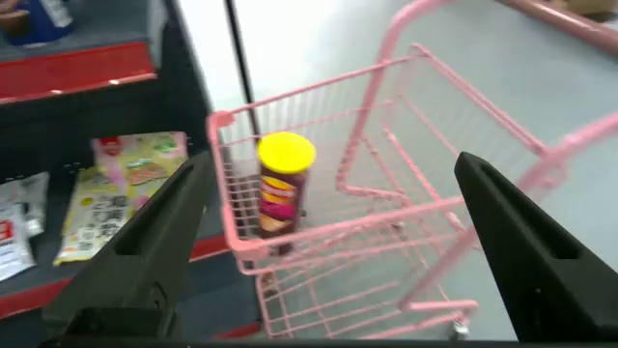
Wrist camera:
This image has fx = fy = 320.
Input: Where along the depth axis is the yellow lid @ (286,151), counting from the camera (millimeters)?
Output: The depth is 383 mm.
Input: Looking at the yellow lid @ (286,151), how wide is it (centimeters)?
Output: That'd be about 6.9 cm.
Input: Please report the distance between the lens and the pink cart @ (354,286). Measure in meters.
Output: Close to 1.075 m.
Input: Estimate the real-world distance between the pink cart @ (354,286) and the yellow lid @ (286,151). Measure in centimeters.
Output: It's about 82.7 cm.
